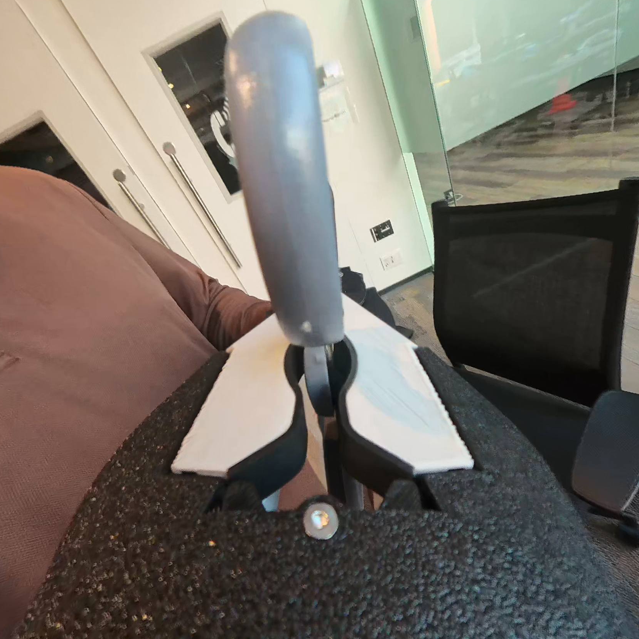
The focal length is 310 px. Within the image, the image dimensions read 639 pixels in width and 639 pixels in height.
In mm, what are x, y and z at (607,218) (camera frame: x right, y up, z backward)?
(554, 196, -594)

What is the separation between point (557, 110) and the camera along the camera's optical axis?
7.594ft

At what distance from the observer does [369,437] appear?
0.227 feet

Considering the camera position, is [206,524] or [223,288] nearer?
[206,524]

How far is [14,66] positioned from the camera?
1638 millimetres

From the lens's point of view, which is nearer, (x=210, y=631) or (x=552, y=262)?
(x=210, y=631)

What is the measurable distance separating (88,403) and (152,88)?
7.160 feet

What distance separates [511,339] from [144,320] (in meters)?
0.874

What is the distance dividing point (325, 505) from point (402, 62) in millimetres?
2150

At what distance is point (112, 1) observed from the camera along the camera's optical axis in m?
1.583

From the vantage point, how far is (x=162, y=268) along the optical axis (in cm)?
38.8

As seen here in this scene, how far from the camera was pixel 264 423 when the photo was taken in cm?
7.3

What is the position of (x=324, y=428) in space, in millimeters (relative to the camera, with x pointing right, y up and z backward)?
(2, -42, -118)

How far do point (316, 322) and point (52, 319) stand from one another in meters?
0.264

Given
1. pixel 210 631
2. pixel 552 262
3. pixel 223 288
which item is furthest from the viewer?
pixel 552 262

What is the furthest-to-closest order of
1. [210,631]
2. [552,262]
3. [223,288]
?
[552,262], [223,288], [210,631]

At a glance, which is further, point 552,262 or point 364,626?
point 552,262

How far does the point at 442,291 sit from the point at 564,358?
35.6cm

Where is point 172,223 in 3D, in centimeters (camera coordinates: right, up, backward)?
(-97.8, 64.1, -208.0)

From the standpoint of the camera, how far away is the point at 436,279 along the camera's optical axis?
3.186 ft

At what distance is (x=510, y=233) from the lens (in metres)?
0.744

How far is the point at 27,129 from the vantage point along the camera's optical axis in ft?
5.768

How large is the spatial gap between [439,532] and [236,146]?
7.2 centimetres
